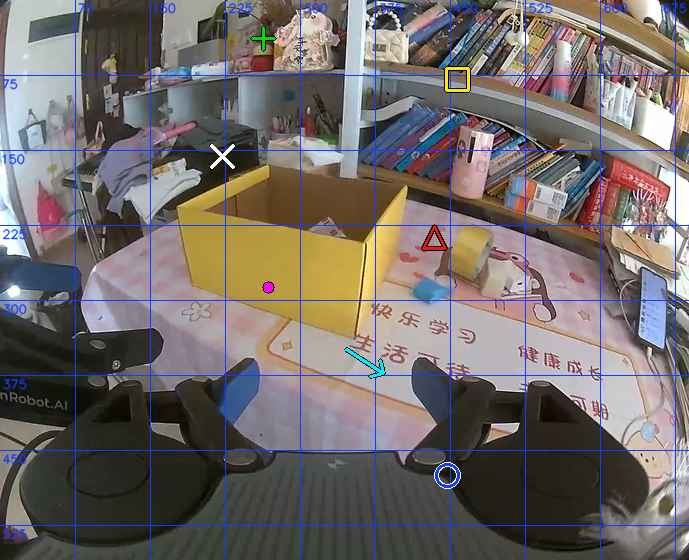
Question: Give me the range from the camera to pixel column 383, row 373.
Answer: Roughly 32 centimetres.

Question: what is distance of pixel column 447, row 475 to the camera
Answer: Roughly 5 centimetres.

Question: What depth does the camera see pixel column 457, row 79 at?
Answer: Roughly 58 centimetres.

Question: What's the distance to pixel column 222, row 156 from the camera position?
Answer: Roughly 85 centimetres.

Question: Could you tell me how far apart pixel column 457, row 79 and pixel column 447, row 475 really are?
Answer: Roughly 78 centimetres.

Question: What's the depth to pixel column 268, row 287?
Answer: Roughly 36 centimetres.

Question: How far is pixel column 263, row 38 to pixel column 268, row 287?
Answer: Roughly 85 centimetres.

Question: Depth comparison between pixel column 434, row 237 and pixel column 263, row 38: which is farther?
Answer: Pixel column 263, row 38.

